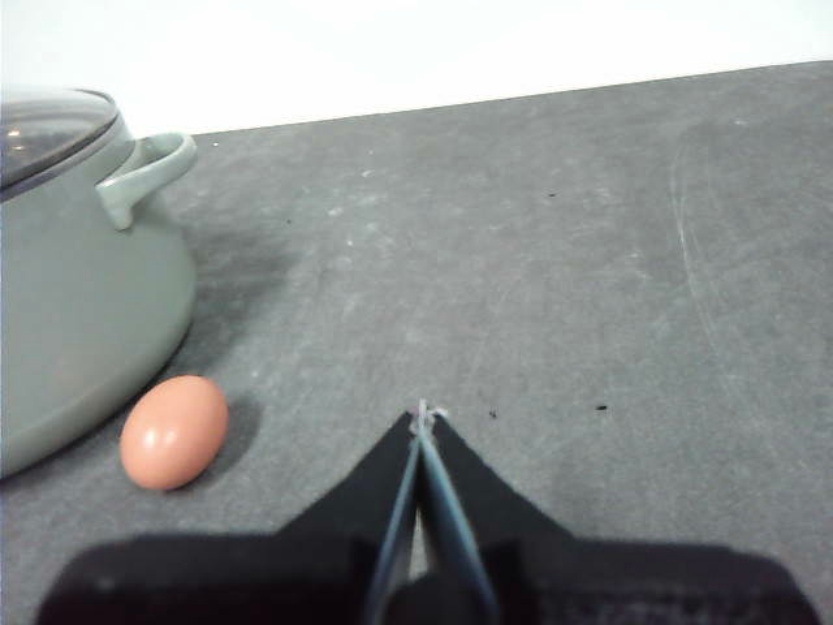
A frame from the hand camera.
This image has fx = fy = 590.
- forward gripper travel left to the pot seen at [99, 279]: 15cm
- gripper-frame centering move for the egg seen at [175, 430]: 11cm to the left, 7cm down
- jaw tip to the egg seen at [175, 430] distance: 17cm
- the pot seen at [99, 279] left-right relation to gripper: left
